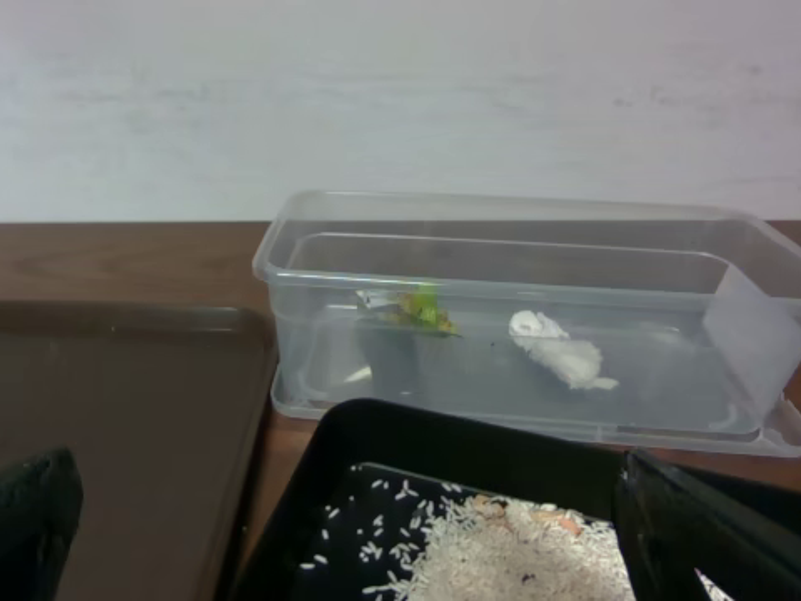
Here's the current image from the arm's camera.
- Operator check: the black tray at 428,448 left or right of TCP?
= right
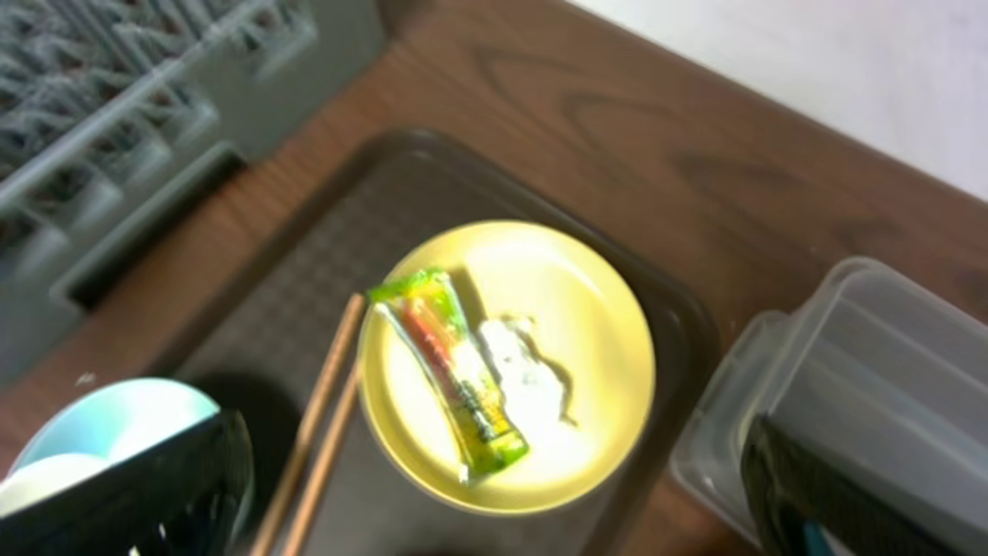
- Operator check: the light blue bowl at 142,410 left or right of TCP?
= left
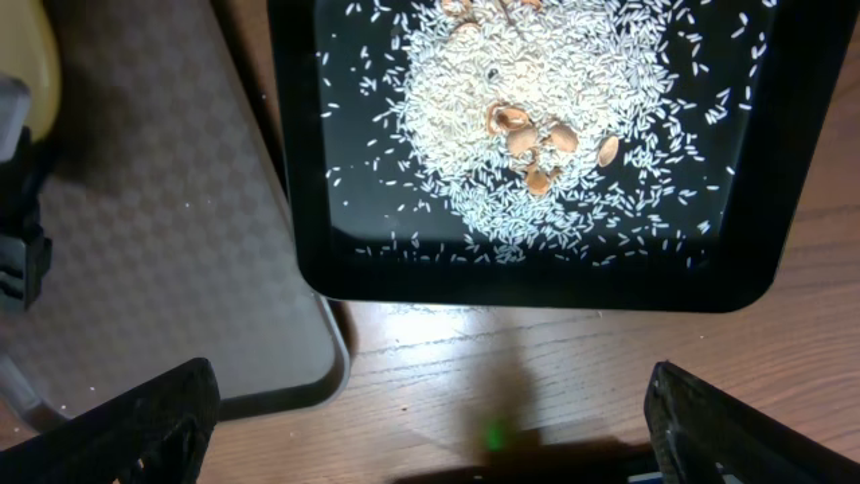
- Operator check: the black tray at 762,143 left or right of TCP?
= right
